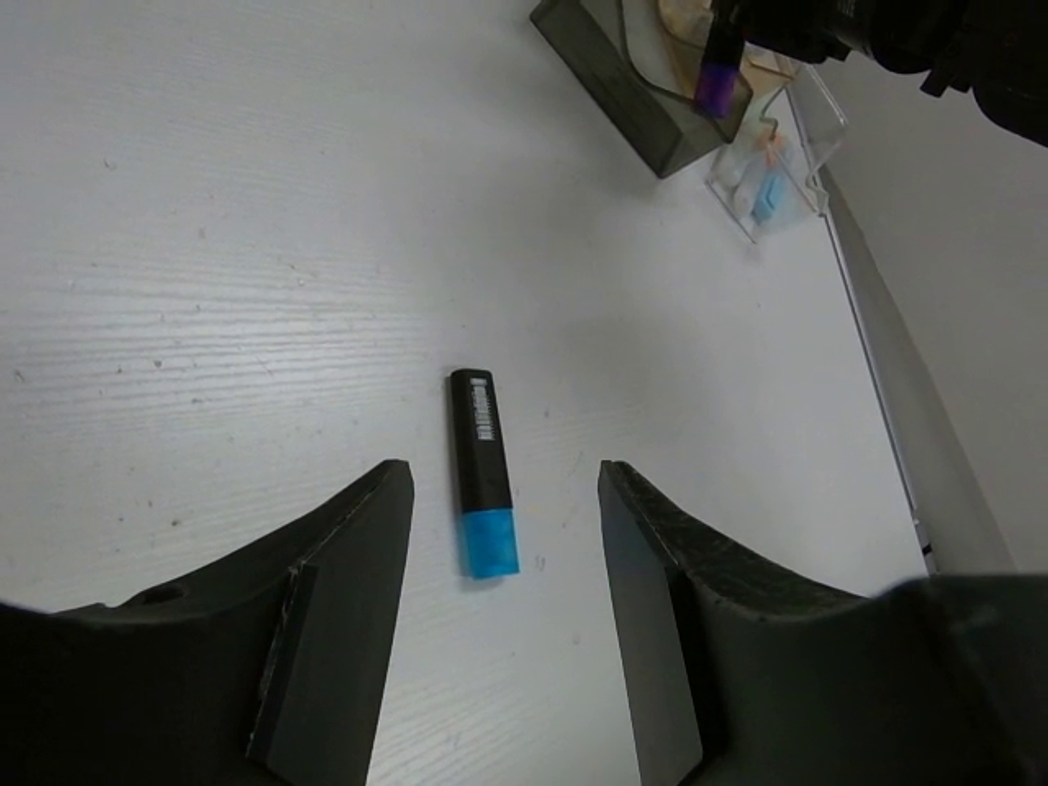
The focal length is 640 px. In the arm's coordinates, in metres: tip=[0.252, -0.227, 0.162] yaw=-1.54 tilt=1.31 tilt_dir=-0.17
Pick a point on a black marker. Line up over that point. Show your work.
Black marker: pixel (485, 498)
Where the gripper would land: (292, 544)
Offset right in the picture ≈ 0.085 m
Offset up in the picture ≈ 0.027 m
Picture right, in the arm's axes = (cos(yaw), sin(yaw)) = (cos(-1.54), sin(-1.54)) = (0.031, -1.000)
Picture up, in the arm's axes = (-sin(yaw), cos(yaw)) = (1.000, 0.031)
Move = offset right × picture right + offset up × picture up = 0.085 × (0.031, -1.000) + 0.027 × (1.000, 0.031) = (0.030, -0.084) m
Target = tip + move = (0.252, -0.227) + (0.030, -0.084) = (0.282, -0.311) m
Length of the move = √(0.030² + (-0.084)²) = 0.089 m
Lined up before moving (within 0.02 m)? 0.089 ≥ 0.02, so no
